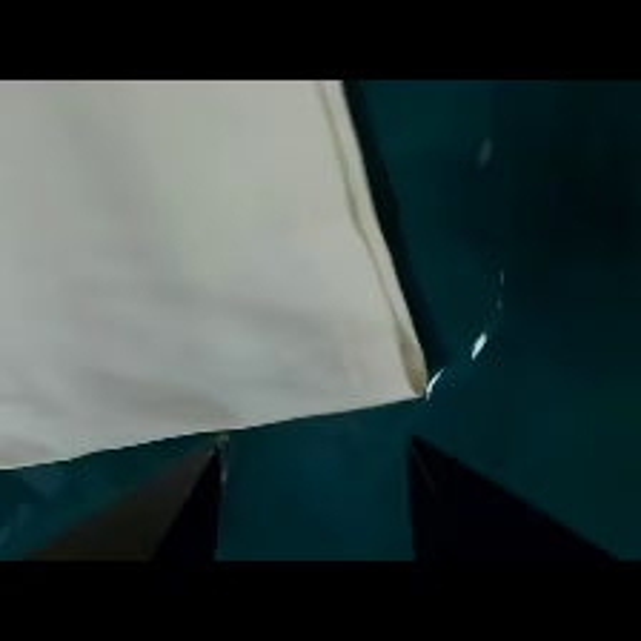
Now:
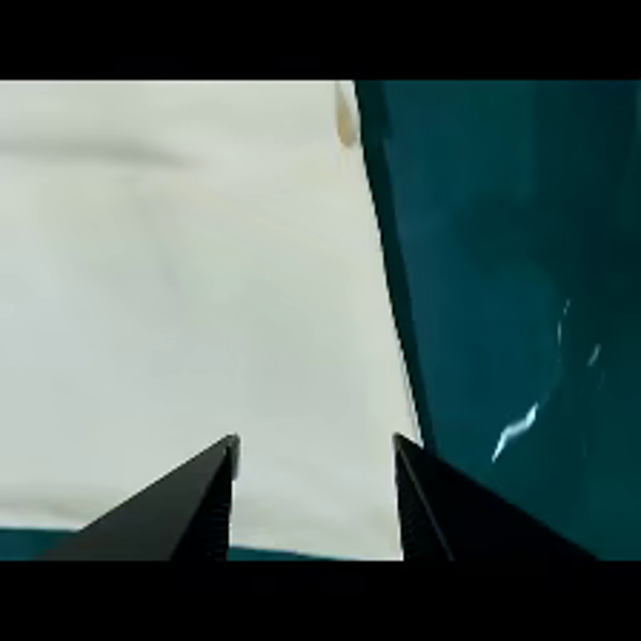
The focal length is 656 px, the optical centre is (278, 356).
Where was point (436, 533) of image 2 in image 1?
on the gripper
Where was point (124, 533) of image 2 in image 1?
on the gripper
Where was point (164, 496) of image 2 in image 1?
on the gripper
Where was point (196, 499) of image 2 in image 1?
on the gripper
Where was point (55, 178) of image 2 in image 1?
out of view
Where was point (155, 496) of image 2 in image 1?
on the gripper
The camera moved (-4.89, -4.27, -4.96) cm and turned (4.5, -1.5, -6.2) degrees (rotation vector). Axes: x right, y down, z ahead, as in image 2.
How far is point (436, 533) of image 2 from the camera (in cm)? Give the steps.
Same point in image 1: it moves with the camera, so can't triangulate
Depth ≈ 12.4 cm
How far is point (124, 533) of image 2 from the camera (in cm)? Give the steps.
Same point in image 1: it moves with the camera, so can't triangulate
Depth ≈ 11.3 cm
